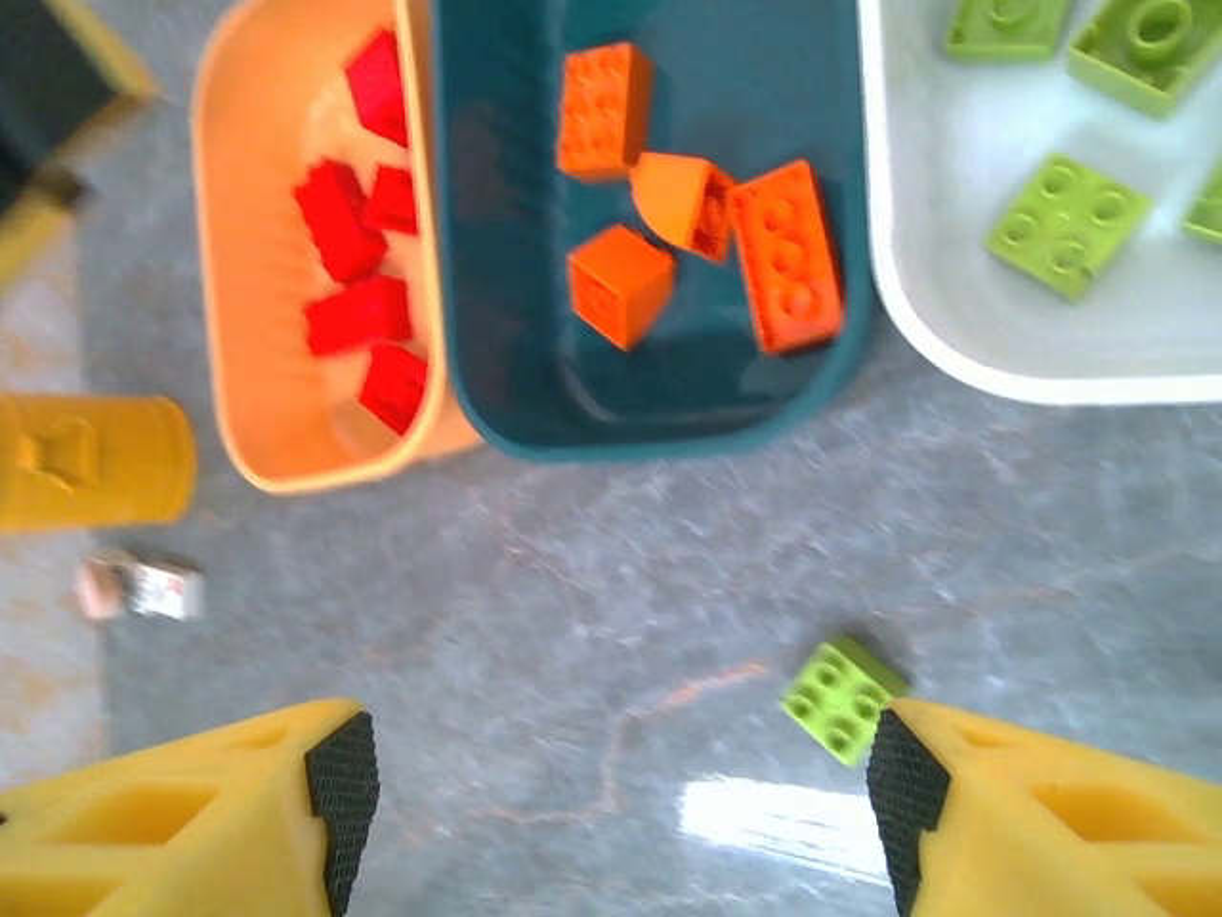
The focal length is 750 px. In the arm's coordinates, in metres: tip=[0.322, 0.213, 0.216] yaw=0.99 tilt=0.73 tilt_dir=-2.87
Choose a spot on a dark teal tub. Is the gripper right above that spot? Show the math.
Dark teal tub: pixel (757, 85)
Spot straight below the gripper: (942, 555)
Offset right in the picture ~ -0.065 m
Offset up in the picture ~ 0.180 m
Picture right, in the arm's axes = (cos(yaw), sin(yaw)) = (cos(0.99), sin(0.99)) = (0.549, 0.836)
Picture up, in the arm's axes = (-sin(yaw), cos(yaw)) = (-0.836, 0.549)
Move = offset right * picture right + offset up * picture up = -0.065 * (0.549, 0.836) + 0.180 * (-0.836, 0.549) = (-0.186, 0.044) m
Target = tip + move = (0.322, 0.213) + (-0.186, 0.044) = (0.136, 0.257) m
Distance to move = sqrt((-0.186)**2 + 0.044**2) = 0.191 m
Lined up (within 0.02 m)? 0.191 >= 0.02, so no
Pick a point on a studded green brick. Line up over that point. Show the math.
Studded green brick: pixel (837, 696)
Spot straight below the gripper: (942, 555)
Offset right in the picture ~ -0.031 m
Offset up in the picture ~ -0.049 m
Picture right, in the arm's axes = (cos(yaw), sin(yaw)) = (cos(0.99), sin(0.99)) = (0.549, 0.836)
Picture up, in the arm's axes = (-sin(yaw), cos(yaw)) = (-0.836, 0.549)
Move = offset right * picture right + offset up * picture up = -0.031 * (0.549, 0.836) + (-0.049) * (-0.836, 0.549) = (0.024, -0.053) m
Target = tip + move = (0.322, 0.213) + (0.024, -0.053) = (0.346, 0.160) m
Distance to move = sqrt(0.024**2 + (-0.053)**2) = 0.058 m
Lined up to begin with (within 0.02 m)? 0.058 >= 0.02, so no
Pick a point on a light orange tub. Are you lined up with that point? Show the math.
Light orange tub: pixel (273, 104)
Spot straight below the gripper: (942, 555)
Offset right in the picture ~ -0.332 m
Offset up in the picture ~ 0.228 m
Picture right, in the arm's axes = (cos(yaw), sin(yaw)) = (cos(0.99), sin(0.99)) = (0.549, 0.836)
Picture up, in the arm's axes = (-sin(yaw), cos(yaw)) = (-0.836, 0.549)
Move = offset right * picture right + offset up * picture up = -0.332 * (0.549, 0.836) + 0.228 * (-0.836, 0.549) = (-0.373, -0.152) m
Target = tip + move = (0.322, 0.213) + (-0.373, -0.152) = (-0.051, 0.061) m
Distance to move = sqrt((-0.373)**2 + (-0.152)**2) = 0.403 m
Lined up (within 0.02 m)? 0.403 >= 0.02, so no
